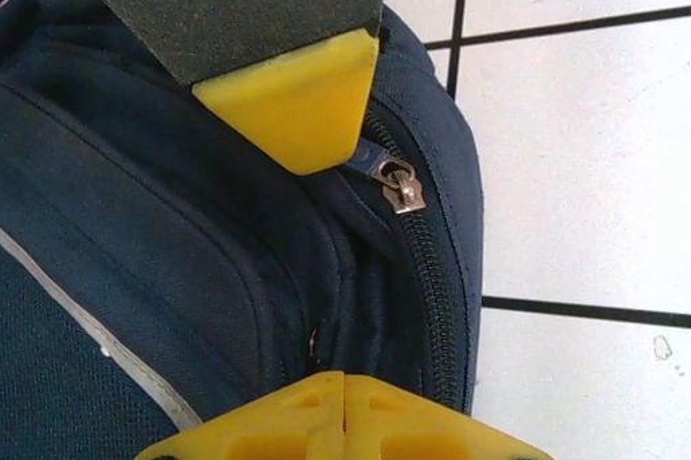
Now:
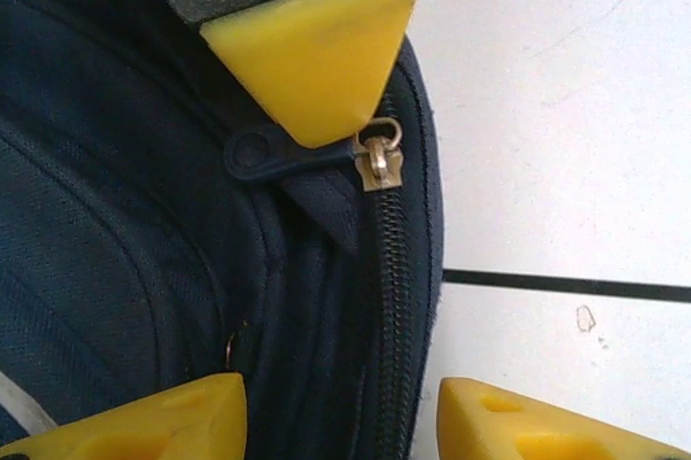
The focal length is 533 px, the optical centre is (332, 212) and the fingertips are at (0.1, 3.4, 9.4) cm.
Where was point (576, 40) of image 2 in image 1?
[648, 97]
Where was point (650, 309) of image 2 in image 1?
out of view
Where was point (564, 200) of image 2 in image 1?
[640, 240]
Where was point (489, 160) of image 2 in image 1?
[571, 204]
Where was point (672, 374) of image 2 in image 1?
out of view
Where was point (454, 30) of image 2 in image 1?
[534, 88]
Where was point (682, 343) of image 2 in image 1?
out of view
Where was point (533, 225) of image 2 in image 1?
[613, 262]
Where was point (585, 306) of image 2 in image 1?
[662, 336]
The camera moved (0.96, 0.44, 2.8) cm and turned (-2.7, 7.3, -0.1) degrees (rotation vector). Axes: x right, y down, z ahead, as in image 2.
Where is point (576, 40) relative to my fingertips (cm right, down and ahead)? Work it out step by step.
In image 1: (648, 97)
Lens distortion: small
Without the rotation = (648, 97) rotated by (2.7, -7.3, 0.1) degrees = (565, 79)
Parallax in y = 79 - 40 = 39 px
Pixels from centre = 79 - 212 = -133 px
Depth = (focal length × move down - pixels from centre × move ahead) / parallax = (533 × 0.44 - (-133) × 2.8) / 39 = (234.52 - (-372.4)) / 39 = 606.92 / 39 = 15.6 cm
Right of the camera = (x - centre x) × depth / focal length = (576 - 332) × 15.6 / 533 = 7.1 cm
Down from the camera = (y - centre y) × depth / focal length = (40 - 212) × 15.6 / 533 = -5.0 cm
Offset = (right, down, depth) - fingertips = (7.1, -5.0, 15.6) - (0.1, 3.4, 9.4) = (7.0, -8.4, 6.2) cm
Between the fingers? no
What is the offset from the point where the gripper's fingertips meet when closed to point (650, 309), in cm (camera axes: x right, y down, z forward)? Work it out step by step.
In image 1: out of view, so can't triangulate
Depth ≈ 13.1 cm
Right of the camera = (x - centre x) × depth / focal length = (650 - 332) × 13.1 / 533 = 7.8 cm
Down from the camera = (y - centre y) × depth / focal length = (309 - 212) × 13.1 / 533 = 2.4 cm
Offset = (right, down, depth) - fingertips = (7.8, 2.4, 13.1) - (0.1, 3.4, 9.4) = (7.7, -1.0, 3.7) cm
Between the fingers? no
